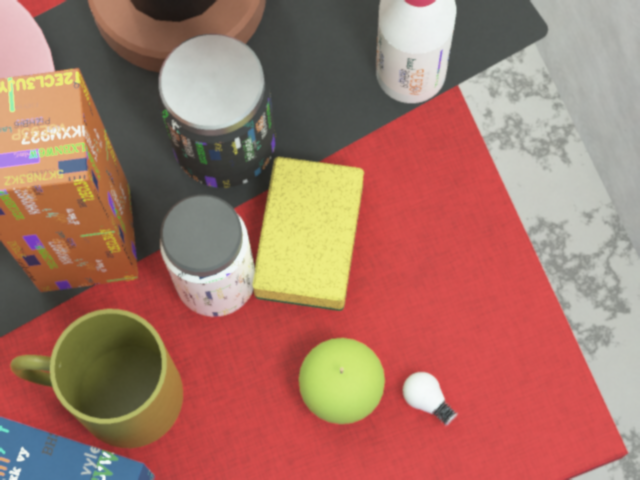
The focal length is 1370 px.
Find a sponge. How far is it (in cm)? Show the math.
Location: (308, 234)
Edges: (297, 304), (318, 163)
Span in the image = √((318 − 297)² + (304 − 163)²) = 143 px
Real span ≈ 10.7 cm
Depth = focal length × real span ÷ span in the image = 1370 × 10.7 ÷ 143 = 102.5 cm
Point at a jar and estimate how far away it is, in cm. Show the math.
Location: (217, 110)
Edges: (163, 117), (271, 103)
Span in the image = √((271 − 163)² + (117 − 103)²) = 109 px
Real span ≈ 7.7 cm
Depth = focal length × real span ÷ span in the image = 1370 × 7.7 ÷ 109 = 96.8 cm
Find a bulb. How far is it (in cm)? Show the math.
Location: (427, 396)
Edges: (408, 378), (451, 420)
Span in the image = √((451 − 408)² + (420 − 378)²) = 60 px
Real span ≈ 4.3 cm
Depth = focal length × real span ÷ span in the image = 1370 × 4.3 ÷ 60 = 98.2 cm
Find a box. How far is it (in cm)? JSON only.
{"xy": [62, 185], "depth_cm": 83.5}
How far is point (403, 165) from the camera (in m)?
1.061
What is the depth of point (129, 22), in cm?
106.2
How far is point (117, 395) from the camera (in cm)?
100.4
